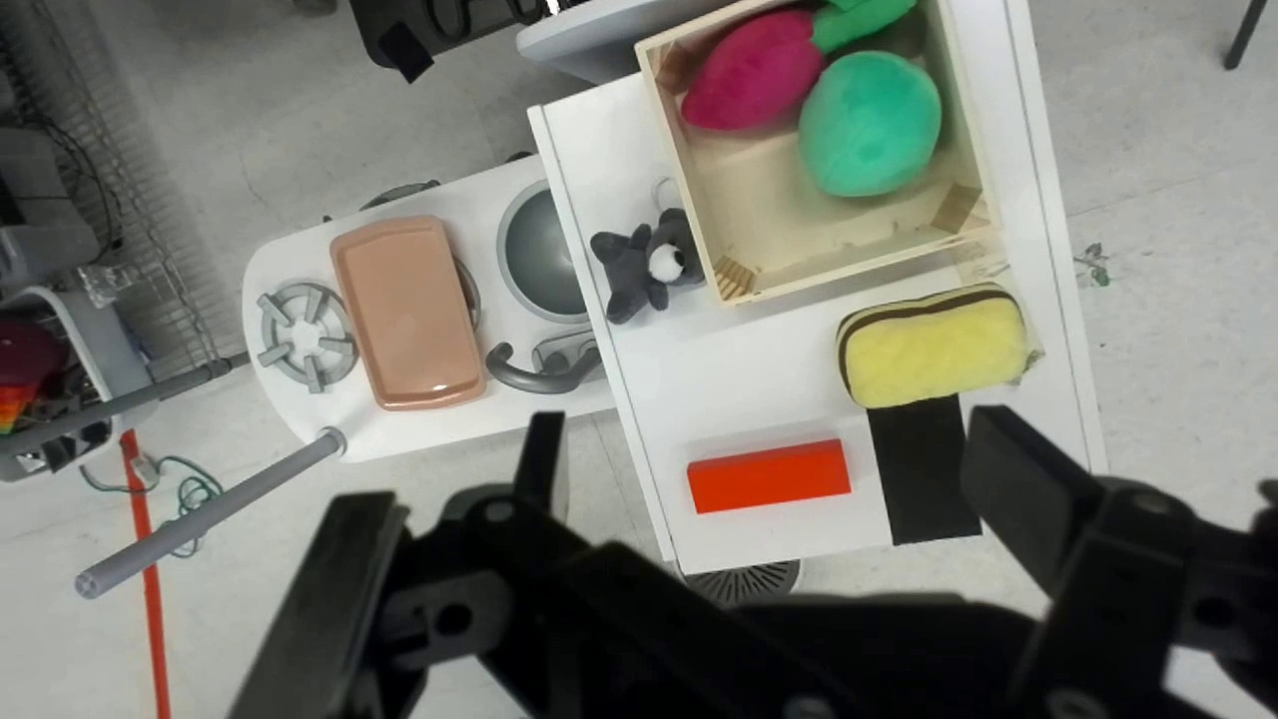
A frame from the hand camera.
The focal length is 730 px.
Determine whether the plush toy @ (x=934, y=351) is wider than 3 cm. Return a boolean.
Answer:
True
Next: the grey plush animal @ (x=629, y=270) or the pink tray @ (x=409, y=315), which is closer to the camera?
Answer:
The grey plush animal
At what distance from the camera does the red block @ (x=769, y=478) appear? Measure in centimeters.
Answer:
~42.8 cm
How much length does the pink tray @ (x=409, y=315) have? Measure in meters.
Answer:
~0.231 m
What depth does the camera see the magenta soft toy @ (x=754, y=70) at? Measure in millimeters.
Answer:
~335 mm
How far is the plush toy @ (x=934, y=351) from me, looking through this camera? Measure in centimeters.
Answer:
~35.5 cm
